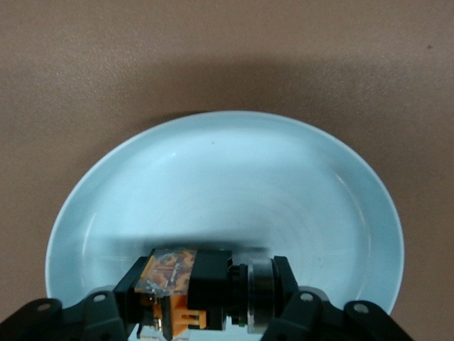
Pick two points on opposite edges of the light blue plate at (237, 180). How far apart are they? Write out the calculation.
Actual span ≈ 16.1 cm
Edges: (62, 207), (396, 212)
Span in pixels = sqrt((396 - 62)^2 + (212 - 207)^2) = 334 px
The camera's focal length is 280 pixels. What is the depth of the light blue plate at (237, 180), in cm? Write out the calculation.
Distance from the camera = focal length * actual span / span in pixels = 280 * 16.1 / 334 = 13.5 cm
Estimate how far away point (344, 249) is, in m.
0.159
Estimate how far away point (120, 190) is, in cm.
13.9
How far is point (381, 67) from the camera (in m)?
0.137
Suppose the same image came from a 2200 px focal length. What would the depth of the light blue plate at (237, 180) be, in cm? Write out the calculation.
Distance from the camera = focal length * actual span / span in pixels = 2200 * 16.1 / 334 = 106.0 cm
